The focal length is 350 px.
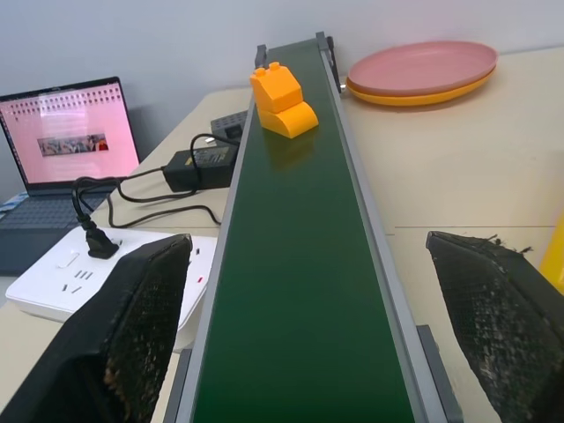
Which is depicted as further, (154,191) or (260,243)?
(154,191)

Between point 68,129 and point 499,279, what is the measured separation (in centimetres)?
95.6

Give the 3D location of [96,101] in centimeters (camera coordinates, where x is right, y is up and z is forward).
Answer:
(-41.4, 25.0, 77.6)

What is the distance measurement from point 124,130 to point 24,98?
0.273m

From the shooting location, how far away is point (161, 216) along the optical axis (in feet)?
1.361

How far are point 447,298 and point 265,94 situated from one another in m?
0.273

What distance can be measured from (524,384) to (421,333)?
0.272 ft

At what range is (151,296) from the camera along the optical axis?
0.238 feet

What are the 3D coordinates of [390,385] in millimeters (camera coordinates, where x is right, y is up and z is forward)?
(40, -64, 129)

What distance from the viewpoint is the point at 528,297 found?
6.3cm

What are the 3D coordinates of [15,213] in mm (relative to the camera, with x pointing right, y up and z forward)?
(-607, -1, 790)

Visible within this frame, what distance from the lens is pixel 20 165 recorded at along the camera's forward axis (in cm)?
89.8

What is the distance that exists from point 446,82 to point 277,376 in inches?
19.43

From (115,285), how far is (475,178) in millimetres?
364

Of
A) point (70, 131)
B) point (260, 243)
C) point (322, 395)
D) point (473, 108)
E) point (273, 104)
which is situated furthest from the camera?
point (70, 131)

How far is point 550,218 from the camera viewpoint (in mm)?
287

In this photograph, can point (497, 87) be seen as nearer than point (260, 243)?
No

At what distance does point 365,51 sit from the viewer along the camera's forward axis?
645 mm

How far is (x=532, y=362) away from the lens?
62 millimetres

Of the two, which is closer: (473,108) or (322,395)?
(322,395)

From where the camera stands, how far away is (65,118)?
32.04 inches

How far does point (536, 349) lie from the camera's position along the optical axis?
0.061 m

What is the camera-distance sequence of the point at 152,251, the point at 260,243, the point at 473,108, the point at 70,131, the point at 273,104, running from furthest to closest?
the point at 70,131 → the point at 473,108 → the point at 273,104 → the point at 260,243 → the point at 152,251
